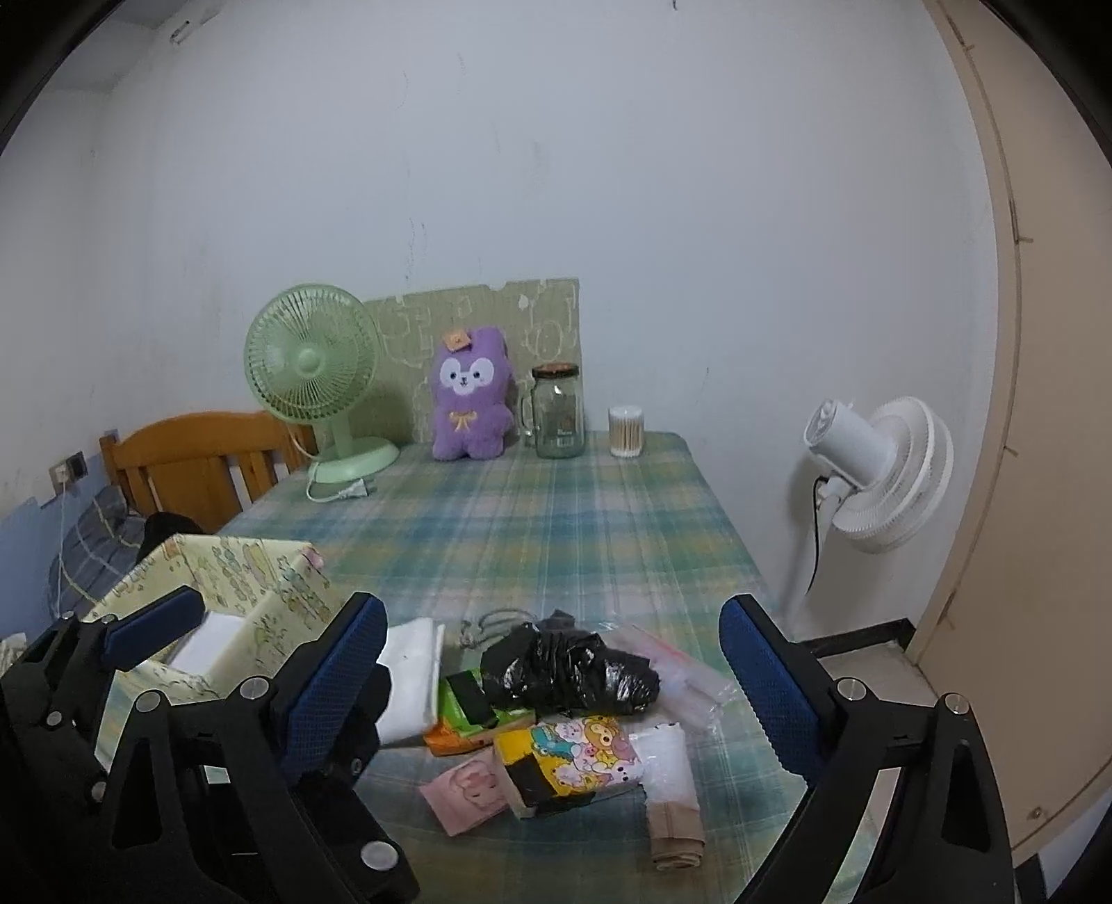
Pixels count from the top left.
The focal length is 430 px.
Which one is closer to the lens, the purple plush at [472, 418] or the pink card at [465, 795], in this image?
pink card
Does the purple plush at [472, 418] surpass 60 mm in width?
Yep
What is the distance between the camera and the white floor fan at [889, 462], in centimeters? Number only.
54.5
